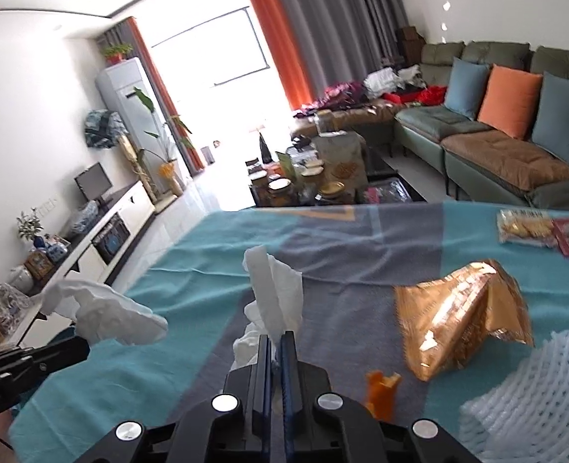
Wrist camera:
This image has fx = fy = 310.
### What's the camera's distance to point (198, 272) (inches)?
Around 13.2 inches.

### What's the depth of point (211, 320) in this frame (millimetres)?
Somewhere near 262 millimetres.

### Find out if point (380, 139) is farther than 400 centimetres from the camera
No.

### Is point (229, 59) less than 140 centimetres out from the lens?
No.

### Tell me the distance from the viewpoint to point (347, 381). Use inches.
Maybe 6.9 inches.

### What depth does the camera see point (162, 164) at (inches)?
Depth: 125.0 inches.

